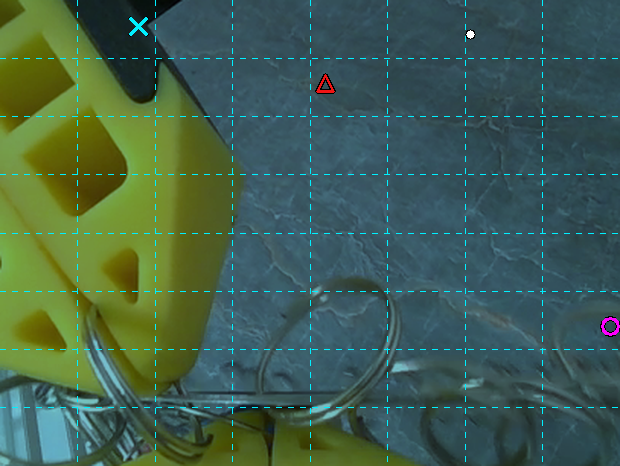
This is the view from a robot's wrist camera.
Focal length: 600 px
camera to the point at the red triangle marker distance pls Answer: Measured from the camera, the point at the red triangle marker is 37.7 cm away.
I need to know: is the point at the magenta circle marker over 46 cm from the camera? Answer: no
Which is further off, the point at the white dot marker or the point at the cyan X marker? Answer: Of the pair the point at the white dot marker and the point at the cyan X marker, the one farther out is the point at the white dot marker.
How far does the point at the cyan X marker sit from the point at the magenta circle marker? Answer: Measured point to point, the point at the magenta circle marker and the point at the cyan X marker are 22.2 cm apart.
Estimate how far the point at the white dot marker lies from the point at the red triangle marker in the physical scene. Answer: Taking depth into account, the point at the red triangle marker and the point at the white dot marker are 9.1 cm apart.
